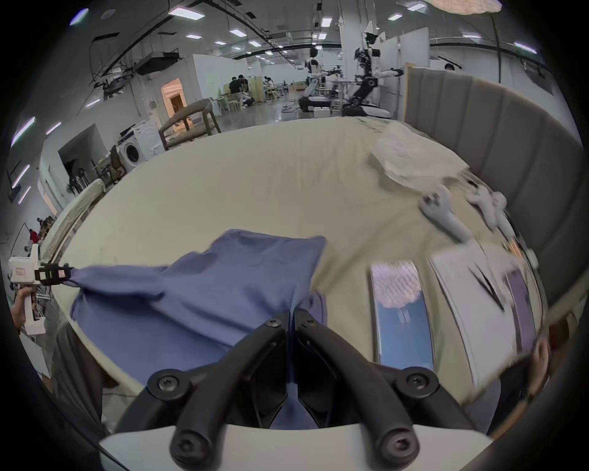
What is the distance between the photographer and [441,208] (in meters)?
0.24

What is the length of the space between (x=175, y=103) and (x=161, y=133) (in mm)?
6536

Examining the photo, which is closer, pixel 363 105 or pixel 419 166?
pixel 419 166

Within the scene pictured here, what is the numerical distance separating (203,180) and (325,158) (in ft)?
1.15

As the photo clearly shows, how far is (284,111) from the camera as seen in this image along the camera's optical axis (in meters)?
3.67

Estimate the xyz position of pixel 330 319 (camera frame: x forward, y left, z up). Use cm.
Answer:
(18.6, -4.1, -9.7)

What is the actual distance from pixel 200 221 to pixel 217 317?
0.23 meters

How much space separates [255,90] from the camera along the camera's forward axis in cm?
509.0

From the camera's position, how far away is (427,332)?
0.15 metres

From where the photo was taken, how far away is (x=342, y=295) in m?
0.20

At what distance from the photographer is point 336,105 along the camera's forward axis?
10.263 feet

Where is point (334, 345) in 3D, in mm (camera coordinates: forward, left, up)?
(66, -17, -48)

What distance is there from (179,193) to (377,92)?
14.259ft

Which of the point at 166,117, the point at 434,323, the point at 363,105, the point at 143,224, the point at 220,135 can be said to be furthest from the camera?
the point at 166,117

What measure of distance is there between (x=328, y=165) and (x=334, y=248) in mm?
259

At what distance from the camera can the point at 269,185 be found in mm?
379

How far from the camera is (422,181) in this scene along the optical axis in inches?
12.14

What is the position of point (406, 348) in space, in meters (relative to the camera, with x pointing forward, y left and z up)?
(0.144, -0.126, -0.127)

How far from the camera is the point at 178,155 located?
722 millimetres

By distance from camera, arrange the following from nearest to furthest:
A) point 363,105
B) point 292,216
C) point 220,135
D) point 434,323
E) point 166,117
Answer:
point 434,323 < point 292,216 < point 220,135 < point 363,105 < point 166,117

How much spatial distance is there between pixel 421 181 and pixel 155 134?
3.65m

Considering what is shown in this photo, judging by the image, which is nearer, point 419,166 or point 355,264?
point 355,264

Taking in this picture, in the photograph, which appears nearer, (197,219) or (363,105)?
(197,219)
